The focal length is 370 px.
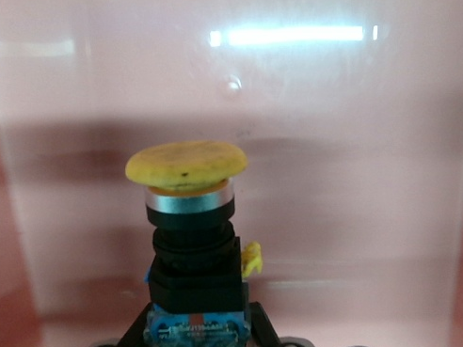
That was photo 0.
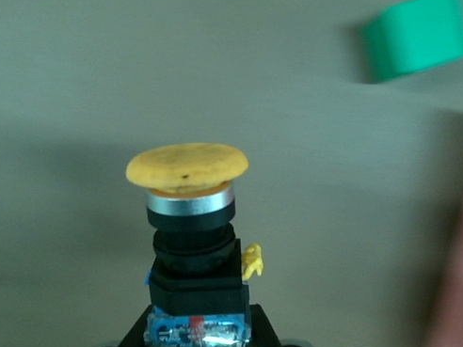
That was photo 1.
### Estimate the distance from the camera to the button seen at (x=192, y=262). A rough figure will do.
12 cm

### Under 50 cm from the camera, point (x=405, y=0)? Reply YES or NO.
YES

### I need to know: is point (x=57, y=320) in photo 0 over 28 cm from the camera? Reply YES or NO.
NO

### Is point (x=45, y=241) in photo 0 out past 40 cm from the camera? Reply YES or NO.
NO

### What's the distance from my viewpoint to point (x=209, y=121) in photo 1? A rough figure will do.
32 cm

